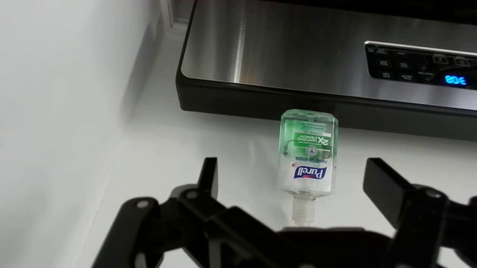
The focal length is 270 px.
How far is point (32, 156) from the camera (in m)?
0.223
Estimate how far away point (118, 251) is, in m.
0.083
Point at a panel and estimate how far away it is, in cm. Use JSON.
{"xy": [298, 56], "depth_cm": 36.8}
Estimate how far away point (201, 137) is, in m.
0.425
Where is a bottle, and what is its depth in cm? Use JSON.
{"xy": [308, 152], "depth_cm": 33.1}
